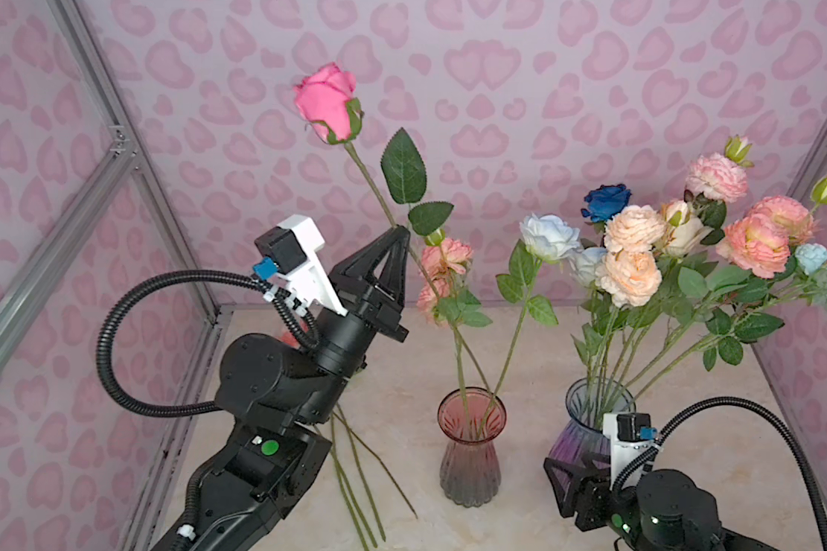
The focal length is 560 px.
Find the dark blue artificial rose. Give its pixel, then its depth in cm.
(601, 203), 76.1 cm
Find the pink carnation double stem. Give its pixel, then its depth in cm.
(711, 179), 67.6 cm
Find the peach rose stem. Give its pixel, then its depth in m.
(630, 276), 0.666 m
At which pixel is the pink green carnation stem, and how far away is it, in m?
(766, 242), 0.605 m
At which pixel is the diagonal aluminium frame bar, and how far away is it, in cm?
(112, 170), 88.6 cm
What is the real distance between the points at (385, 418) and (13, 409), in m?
0.554
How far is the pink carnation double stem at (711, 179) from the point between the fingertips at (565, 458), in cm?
39.4
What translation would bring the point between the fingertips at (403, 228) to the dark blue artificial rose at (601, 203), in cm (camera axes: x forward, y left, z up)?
21.4, -25.4, 8.2
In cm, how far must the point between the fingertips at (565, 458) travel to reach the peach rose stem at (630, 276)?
25.3
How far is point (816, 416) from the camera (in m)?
1.041
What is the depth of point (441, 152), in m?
0.999
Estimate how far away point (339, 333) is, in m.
0.513
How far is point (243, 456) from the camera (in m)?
0.497
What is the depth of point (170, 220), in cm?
106.8
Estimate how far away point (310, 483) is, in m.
0.518
